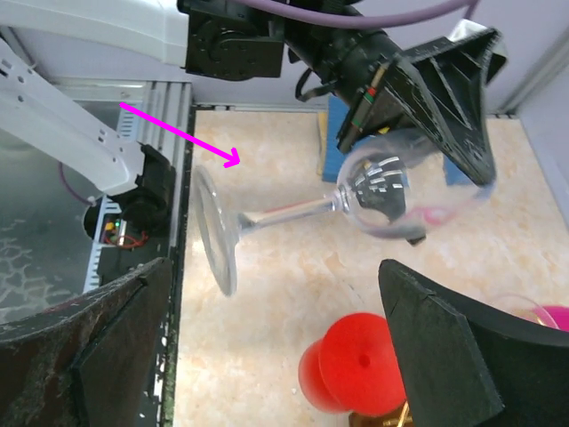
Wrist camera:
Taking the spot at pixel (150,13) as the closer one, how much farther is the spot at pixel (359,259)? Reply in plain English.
Seen from the camera, the spot at pixel (359,259) lies further off than the spot at pixel (150,13) by about 34.1 cm.
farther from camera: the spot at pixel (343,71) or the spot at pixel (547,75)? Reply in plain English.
Between the spot at pixel (547,75) and the spot at pixel (343,71), the one that lies farther from the camera is the spot at pixel (547,75).
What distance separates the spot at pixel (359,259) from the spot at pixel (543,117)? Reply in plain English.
The spot at pixel (543,117) lies at a distance from the spot at pixel (359,259) of about 53.8 cm.
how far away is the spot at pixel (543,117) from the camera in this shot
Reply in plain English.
The depth of the spot at pixel (543,117) is 73.9 cm.
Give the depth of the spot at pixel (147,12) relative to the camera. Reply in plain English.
The picture puts the spot at pixel (147,12) at a depth of 24.2 cm.
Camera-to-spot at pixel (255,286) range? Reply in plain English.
The depth of the spot at pixel (255,286) is 54.7 cm.
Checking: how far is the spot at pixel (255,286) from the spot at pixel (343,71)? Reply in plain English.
Taking depth into account, the spot at pixel (255,286) and the spot at pixel (343,71) are 37.2 cm apart.
